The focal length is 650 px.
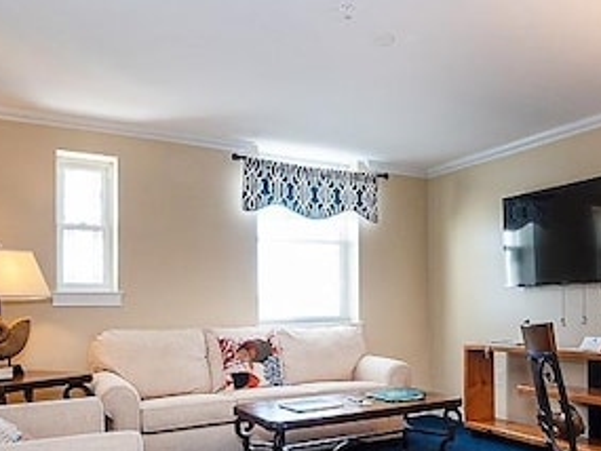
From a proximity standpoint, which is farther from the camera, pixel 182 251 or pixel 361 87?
pixel 182 251

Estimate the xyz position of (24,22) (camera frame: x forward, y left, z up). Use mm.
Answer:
(3501, 1273, 938)

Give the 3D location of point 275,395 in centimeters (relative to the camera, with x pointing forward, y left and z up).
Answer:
(452, 17, -120)

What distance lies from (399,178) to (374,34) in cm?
299

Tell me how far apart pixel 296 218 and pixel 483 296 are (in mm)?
1801

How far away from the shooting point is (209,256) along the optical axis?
5.41 meters

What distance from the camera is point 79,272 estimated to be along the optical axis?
508 centimetres

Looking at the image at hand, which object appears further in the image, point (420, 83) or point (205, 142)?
point (205, 142)

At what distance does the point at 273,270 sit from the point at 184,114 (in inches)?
61.7

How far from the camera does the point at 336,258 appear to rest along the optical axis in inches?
238

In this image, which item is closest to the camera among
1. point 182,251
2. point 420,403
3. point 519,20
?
point 519,20

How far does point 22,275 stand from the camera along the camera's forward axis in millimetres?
4242

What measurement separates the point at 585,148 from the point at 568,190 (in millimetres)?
362

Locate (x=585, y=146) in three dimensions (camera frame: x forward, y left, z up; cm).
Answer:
(464, -212, 59)

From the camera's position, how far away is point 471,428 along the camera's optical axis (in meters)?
5.01

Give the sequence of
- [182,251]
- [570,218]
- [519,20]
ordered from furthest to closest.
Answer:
[182,251]
[570,218]
[519,20]

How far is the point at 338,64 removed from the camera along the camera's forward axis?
3.80 meters

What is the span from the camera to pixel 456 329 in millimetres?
5835

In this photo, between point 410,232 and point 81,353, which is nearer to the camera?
point 81,353

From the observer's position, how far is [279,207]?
574cm

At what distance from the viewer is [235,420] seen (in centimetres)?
419

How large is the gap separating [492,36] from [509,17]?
0.72 ft

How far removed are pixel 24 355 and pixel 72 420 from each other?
5.24 ft
